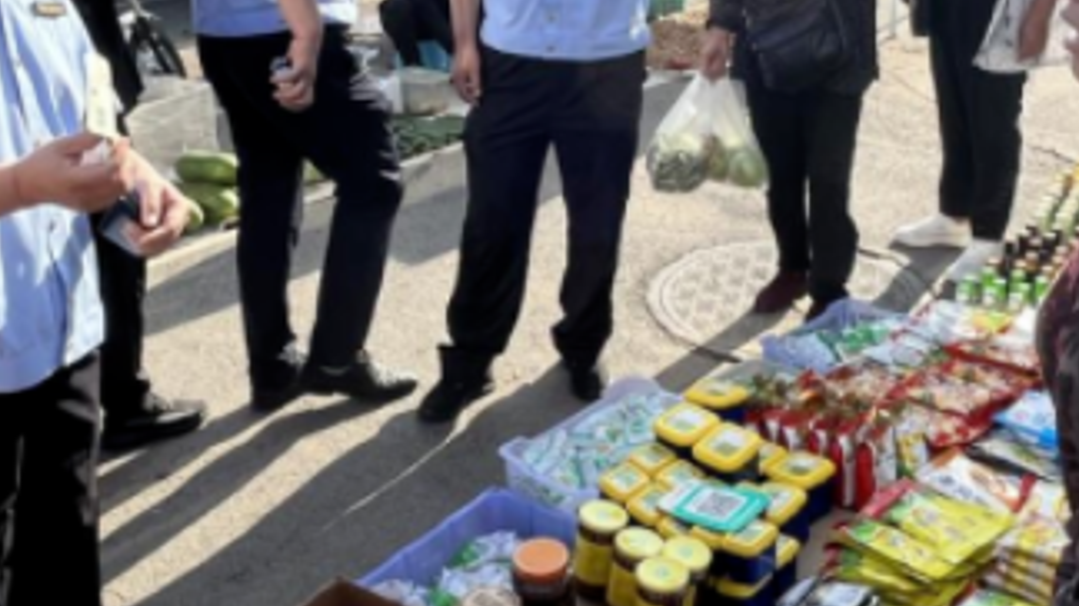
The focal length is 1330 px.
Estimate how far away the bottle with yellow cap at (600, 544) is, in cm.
290.2
